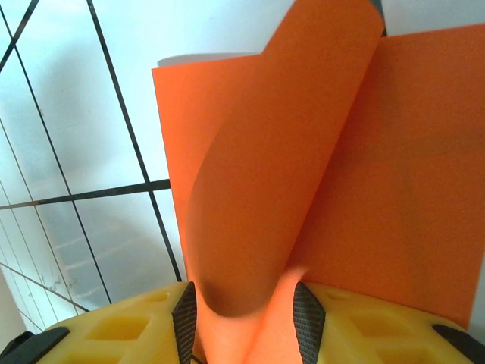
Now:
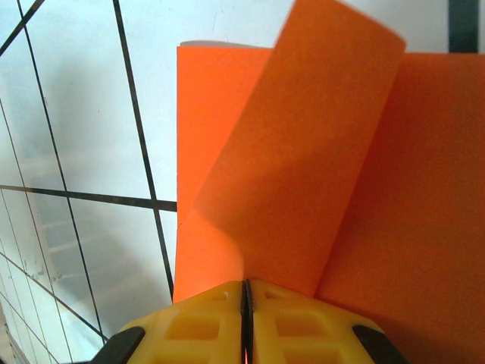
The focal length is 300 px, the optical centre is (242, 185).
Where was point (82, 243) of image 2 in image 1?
[91, 241]
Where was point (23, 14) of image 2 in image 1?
[12, 35]
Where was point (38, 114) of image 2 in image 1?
[37, 127]
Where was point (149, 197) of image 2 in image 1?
[143, 181]
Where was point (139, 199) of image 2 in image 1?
[135, 185]
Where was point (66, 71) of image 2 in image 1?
[57, 80]
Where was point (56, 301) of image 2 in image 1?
[75, 307]
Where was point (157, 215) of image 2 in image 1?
[152, 196]
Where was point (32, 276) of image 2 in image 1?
[50, 288]
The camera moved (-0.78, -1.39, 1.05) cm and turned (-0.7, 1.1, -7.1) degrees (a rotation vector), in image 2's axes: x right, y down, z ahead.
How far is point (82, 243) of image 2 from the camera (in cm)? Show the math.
Same point in image 1: (91, 241)
Lens distortion: small
Corrected for the turn = (91, 241) rotated by (0.7, -1.1, 7.1) degrees = (78, 218)
Parallax in y = 218 − 243 = -25 px
Pixels from centre = 218 − 185 = 33 px
Depth = (focal length × move down − pixels from centre × move ahead) / parallax = (300 × (-1.39) − 33 × 1.05) / (-25) = (-417 − 34.65) / (-25) = -451.65 / (-25) = 18.1 cm
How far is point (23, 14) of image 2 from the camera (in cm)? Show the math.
Same point in image 1: (12, 35)
Lens distortion: small
Corrected for the turn = (12, 35) rotated by (0.7, -1.1, 7.1) degrees = (22, 0)
Parallax in y = 0 − 14 = -14 px
Pixels from centre = 0 − 185 = -185 px
Depth = (focal length × move down − pixels from centre × move ahead) / parallax = (300 × (-1.39) − (-185) × 1.05) / (-14) = (-417 − (-194.25)) / (-14) = -222.75 / (-14) = 15.9 cm
